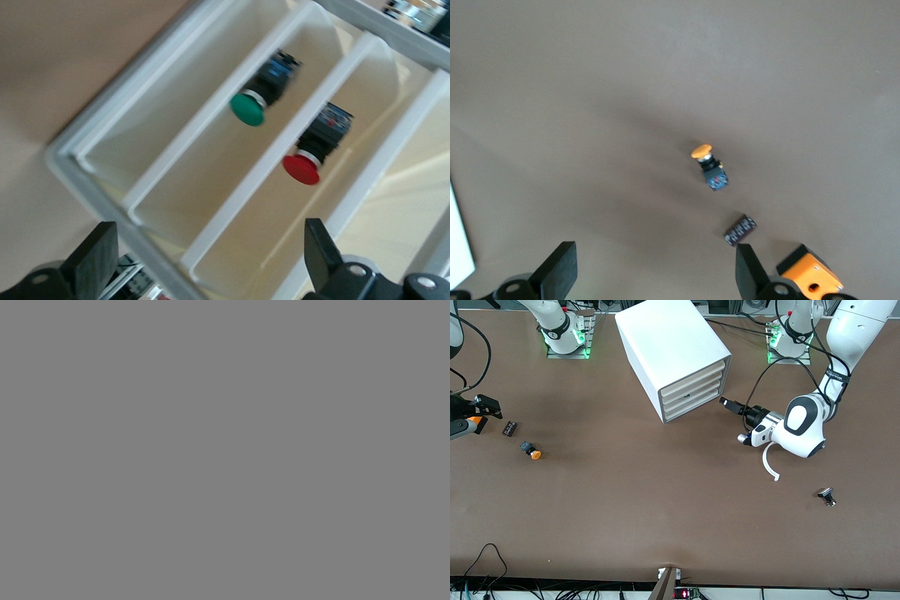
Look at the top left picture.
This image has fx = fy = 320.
distance gripper fingertips→the green-capped button located at (263, 90)?
a: 1.352 m
b: 0.161 m
c: 0.666 m
d: 0.328 m
b
Work out how far the gripper fingertips are from the red button located at (316, 149).
a: 0.152 m
b: 0.324 m
c: 0.692 m
a
